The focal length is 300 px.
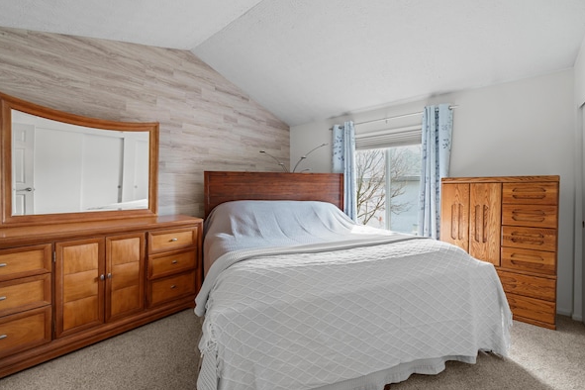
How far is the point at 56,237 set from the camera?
2.00 metres

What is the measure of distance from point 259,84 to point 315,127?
1.03 metres

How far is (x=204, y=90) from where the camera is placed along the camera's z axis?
3579mm

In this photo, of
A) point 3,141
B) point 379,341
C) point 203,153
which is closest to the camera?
point 379,341

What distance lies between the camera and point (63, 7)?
2.13 m

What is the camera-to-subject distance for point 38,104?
2359mm

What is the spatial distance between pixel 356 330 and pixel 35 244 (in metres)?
2.03

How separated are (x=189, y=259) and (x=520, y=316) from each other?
9.49 ft

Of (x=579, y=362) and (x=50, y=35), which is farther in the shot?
(x=50, y=35)

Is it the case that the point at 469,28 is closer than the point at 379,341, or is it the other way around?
the point at 379,341

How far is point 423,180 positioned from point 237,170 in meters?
2.26

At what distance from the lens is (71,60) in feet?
8.47

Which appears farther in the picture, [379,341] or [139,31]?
[139,31]

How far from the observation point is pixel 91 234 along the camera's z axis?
2162 millimetres

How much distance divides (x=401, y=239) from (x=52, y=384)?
2.33 meters

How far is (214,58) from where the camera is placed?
3.45 m

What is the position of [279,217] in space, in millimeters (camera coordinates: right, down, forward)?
(-126, 224, 3009)

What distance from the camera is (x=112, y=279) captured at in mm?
2281

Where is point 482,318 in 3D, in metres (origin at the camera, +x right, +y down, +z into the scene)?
(1.19, 0.77, 1.86)

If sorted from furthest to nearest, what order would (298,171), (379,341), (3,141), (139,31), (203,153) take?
(298,171) > (203,153) > (139,31) > (3,141) > (379,341)

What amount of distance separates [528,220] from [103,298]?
11.0ft

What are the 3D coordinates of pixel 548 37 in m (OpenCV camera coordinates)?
(1.92, -1.18, 2.20)

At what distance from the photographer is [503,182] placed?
2495 mm
